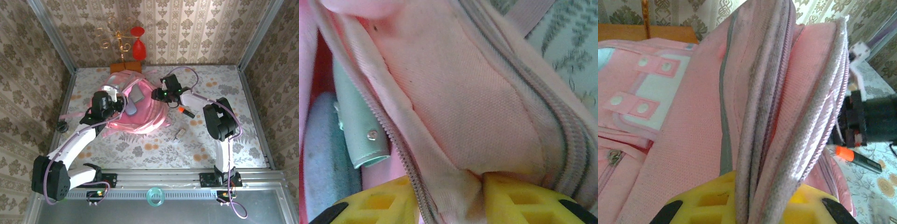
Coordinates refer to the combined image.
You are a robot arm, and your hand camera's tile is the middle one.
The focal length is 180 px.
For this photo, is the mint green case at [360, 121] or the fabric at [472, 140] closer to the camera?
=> fabric
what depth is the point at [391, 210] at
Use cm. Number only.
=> 5.8
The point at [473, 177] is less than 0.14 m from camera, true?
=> Yes.
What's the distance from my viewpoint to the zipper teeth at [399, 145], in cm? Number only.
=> 7.5
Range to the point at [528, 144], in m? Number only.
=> 0.070
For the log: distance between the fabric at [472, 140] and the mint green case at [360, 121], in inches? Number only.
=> 2.6
